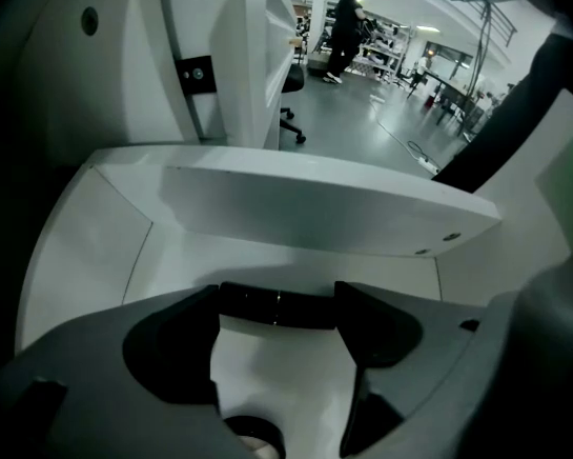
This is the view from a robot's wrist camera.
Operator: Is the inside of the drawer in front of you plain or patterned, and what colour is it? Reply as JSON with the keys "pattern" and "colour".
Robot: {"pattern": "plain", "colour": "white"}
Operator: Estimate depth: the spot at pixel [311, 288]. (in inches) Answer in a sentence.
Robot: It's roughly 4.5 in from the lens.
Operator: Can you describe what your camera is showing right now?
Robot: My gripper's two jaws are around a dark, shiny cylindrical object in an open white drawer, with a workshop-like room and a person in dark clothes in the background.
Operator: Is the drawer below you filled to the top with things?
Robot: No, it's mostly empty.
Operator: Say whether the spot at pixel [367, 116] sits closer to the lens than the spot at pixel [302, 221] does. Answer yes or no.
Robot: no
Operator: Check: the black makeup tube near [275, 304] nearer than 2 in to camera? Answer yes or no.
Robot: no
